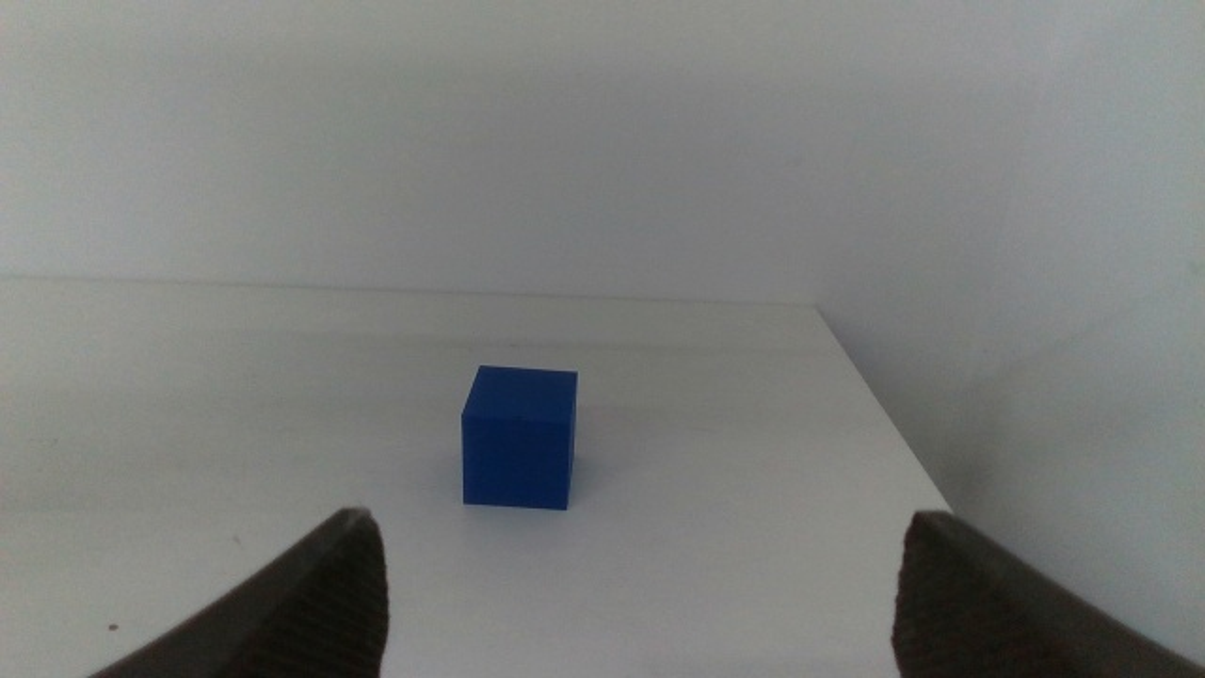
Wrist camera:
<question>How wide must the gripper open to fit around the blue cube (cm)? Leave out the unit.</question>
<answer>5.2</answer>
